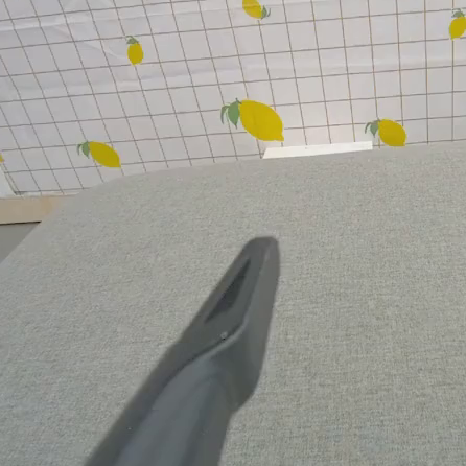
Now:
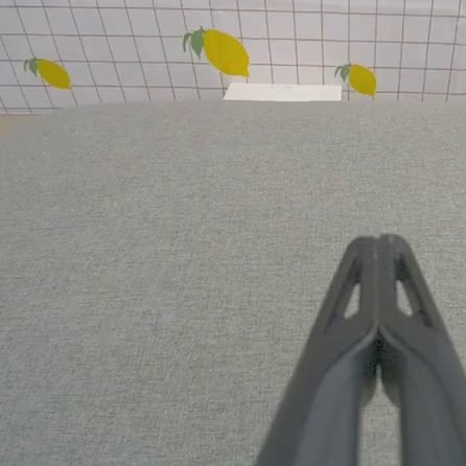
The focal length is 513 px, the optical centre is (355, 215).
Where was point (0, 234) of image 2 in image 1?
[53, 294]
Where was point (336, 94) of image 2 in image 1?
[367, 148]
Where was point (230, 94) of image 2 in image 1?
[266, 156]
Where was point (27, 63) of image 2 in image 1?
[80, 146]
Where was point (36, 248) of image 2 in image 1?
[85, 304]
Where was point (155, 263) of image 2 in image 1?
[195, 310]
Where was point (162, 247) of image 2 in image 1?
[202, 295]
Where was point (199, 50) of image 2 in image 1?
[235, 120]
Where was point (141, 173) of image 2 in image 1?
[182, 230]
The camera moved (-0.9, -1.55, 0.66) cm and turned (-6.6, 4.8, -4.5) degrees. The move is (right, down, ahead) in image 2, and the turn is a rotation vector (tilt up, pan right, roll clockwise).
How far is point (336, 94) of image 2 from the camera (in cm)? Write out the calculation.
Same point in image 1: (367, 148)
Lens distortion: small
Without the rotation = (367, 148) rotated by (6.6, -4.8, 4.5) degrees = (331, 86)
Parallax in y = 86 - 94 = -8 px, too small to triangulate
Depth by eye ≈ 99.4 cm
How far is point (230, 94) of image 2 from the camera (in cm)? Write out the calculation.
Same point in image 1: (266, 156)
Lens distortion: small
Without the rotation = (266, 156) rotated by (6.6, -4.8, 4.5) degrees = (226, 85)
Parallax in y = 85 - 94 = -9 px, too small to triangulate
Depth by eye ≈ 98.5 cm
